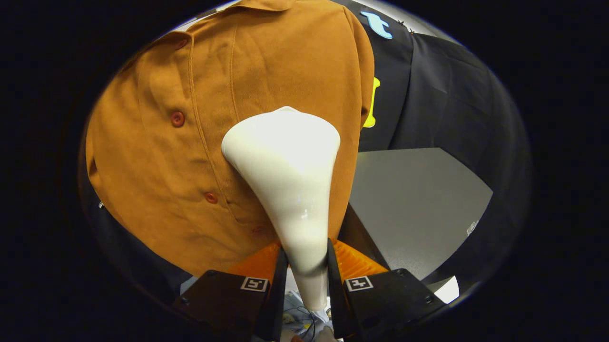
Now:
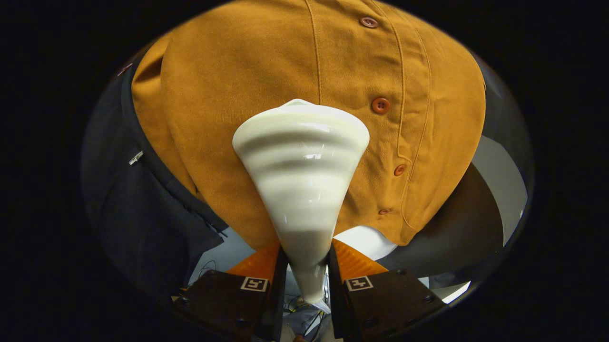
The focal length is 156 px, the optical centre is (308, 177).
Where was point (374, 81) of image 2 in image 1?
[193, 178]
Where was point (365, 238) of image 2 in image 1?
hidden
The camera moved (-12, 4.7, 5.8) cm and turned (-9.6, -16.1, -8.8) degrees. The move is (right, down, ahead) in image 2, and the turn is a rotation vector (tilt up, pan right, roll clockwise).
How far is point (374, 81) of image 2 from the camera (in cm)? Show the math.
Same point in image 1: (193, 178)
Lens distortion: too large to triangulate
Estimated depth ≈ 8.8 cm
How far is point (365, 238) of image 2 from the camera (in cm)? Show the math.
Same point in image 1: hidden, so can't triangulate
Estimated depth ≈ 24.9 cm
